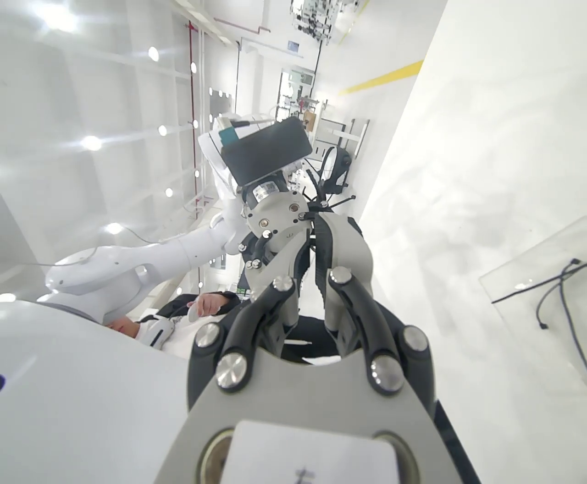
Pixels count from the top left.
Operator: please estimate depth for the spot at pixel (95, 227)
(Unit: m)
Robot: It's 3.849 meters away.
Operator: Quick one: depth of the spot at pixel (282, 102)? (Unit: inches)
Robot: About 239.9 inches.
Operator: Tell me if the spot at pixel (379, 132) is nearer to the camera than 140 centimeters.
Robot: nope
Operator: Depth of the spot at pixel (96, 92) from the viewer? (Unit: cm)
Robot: 344.3 centimeters.
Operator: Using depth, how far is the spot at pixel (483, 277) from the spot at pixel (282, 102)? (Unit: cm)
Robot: They're about 704.0 centimeters apart.
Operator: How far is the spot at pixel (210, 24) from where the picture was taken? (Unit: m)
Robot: Close to 5.112 meters.
